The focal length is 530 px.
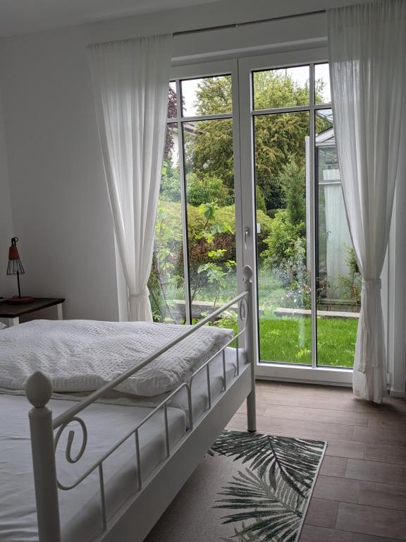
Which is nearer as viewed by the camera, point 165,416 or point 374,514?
point 165,416

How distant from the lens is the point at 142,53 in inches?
137

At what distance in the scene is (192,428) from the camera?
2014 millimetres

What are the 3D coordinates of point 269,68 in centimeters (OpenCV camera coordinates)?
(43, -130, 342)

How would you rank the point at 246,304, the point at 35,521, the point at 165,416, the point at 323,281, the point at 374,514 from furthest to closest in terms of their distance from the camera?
the point at 323,281 → the point at 246,304 → the point at 374,514 → the point at 165,416 → the point at 35,521

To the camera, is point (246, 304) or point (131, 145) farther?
point (131, 145)

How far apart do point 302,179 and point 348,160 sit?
394 mm

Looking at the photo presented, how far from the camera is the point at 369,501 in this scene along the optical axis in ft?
7.35

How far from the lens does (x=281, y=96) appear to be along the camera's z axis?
3.45 metres

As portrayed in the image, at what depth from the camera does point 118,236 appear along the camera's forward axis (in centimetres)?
365

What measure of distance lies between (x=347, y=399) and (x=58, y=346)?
1874mm

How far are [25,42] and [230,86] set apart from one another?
1.55 m

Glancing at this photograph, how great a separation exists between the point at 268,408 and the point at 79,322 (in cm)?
126

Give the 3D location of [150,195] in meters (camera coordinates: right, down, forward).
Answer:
(-0.35, -0.51, 3.55)

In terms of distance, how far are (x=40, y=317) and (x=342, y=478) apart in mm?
2492

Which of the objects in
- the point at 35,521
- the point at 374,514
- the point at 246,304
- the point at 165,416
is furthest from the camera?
the point at 246,304

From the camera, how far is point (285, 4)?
3.21 m

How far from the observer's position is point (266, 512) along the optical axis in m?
2.19

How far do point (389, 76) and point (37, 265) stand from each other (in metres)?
2.75

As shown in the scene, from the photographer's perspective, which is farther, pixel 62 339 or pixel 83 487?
pixel 62 339

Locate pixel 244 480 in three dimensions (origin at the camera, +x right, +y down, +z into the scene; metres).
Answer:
(0.19, 0.96, 2.43)

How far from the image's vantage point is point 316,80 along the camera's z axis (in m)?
3.36

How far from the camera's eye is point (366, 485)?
2.37m
